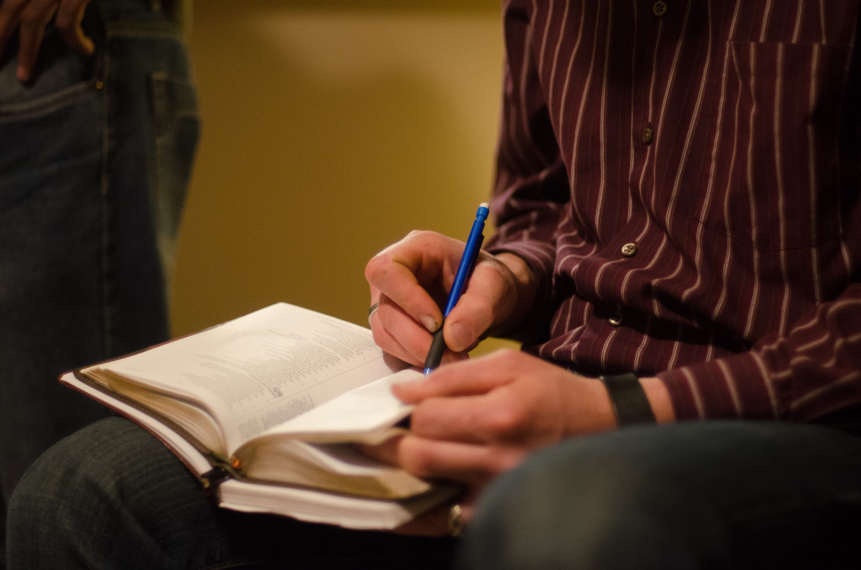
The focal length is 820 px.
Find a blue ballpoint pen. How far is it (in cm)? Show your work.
Position in the image: (459, 285)
Edge pixels: (426, 373), (486, 204)
Apparent size = sqrt((486 - 426)^2 + (373 - 204)^2) = 179 px
Real size ≈ 13.9 cm
Distance from the camera = focal length * real size / apparent size = 820 * 13.9 / 179 = 63.7 cm
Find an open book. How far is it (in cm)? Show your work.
Position in the image: (277, 417)
Edge pixels: (64, 375), (456, 489)
Apparent size = sqrt((456 - 64)^2 + (489 - 375)^2) = 408 px
Real size ≈ 27.2 cm
Distance from the camera = focal length * real size / apparent size = 820 * 27.2 / 408 = 54.7 cm
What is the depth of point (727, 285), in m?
0.573
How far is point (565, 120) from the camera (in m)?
0.684
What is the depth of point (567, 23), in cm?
69.0
